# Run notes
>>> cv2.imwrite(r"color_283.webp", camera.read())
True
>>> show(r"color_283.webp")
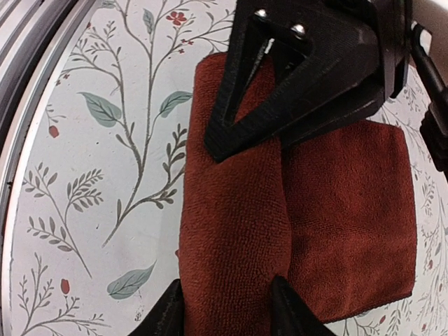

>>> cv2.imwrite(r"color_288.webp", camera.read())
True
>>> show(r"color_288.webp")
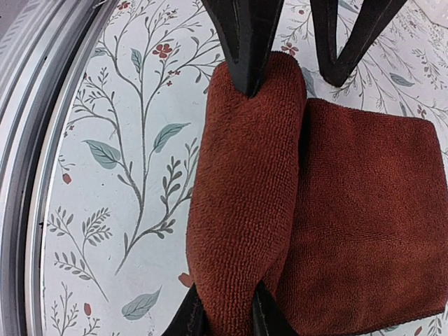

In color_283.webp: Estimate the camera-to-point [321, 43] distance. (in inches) 2.7
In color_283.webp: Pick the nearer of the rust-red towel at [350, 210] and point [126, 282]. point [126, 282]
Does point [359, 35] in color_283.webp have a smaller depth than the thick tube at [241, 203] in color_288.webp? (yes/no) yes
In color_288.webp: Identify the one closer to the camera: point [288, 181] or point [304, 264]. point [288, 181]
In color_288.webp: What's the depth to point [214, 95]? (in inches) 4.6
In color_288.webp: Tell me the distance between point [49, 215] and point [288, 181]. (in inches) 6.0
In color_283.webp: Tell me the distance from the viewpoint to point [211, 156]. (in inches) 4.2
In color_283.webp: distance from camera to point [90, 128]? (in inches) 4.8
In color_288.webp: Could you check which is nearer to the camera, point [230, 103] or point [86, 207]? point [230, 103]
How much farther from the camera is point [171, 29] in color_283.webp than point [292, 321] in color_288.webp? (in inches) 1.8
